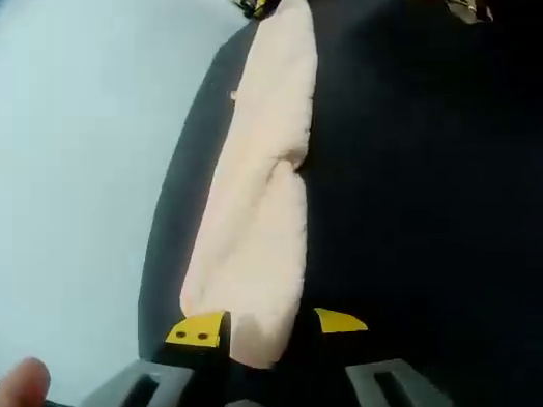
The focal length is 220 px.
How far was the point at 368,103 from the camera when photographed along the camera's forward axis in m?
0.15

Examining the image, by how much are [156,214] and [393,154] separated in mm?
526

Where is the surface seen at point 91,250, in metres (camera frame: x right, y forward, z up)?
(-0.420, 0.375, -0.102)

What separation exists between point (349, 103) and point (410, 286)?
14.8 centimetres

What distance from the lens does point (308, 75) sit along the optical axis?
0.21m

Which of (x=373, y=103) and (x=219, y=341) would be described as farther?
(x=373, y=103)

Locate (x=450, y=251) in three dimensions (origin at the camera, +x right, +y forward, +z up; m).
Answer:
(0.093, 0.083, -0.023)

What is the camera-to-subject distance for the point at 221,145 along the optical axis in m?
0.33

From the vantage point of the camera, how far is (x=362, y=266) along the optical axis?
119mm

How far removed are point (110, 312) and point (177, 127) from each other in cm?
55.6

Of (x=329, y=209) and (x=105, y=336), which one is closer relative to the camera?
(x=329, y=209)

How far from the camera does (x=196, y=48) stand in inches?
27.60

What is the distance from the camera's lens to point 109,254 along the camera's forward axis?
0.41 meters

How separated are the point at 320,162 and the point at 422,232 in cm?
9.6

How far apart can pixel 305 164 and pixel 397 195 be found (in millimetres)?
85

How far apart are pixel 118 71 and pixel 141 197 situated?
424 mm

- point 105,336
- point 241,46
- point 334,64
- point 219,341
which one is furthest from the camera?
point 241,46

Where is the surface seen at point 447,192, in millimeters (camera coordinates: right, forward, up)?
(97, 92, 8)

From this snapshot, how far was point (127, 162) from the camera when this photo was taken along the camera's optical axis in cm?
48.1

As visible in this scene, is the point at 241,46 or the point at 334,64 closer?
the point at 334,64

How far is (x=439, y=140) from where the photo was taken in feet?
0.33

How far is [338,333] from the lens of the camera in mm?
78

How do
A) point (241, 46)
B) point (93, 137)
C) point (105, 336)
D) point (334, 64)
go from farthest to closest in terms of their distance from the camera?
point (241, 46)
point (93, 137)
point (105, 336)
point (334, 64)
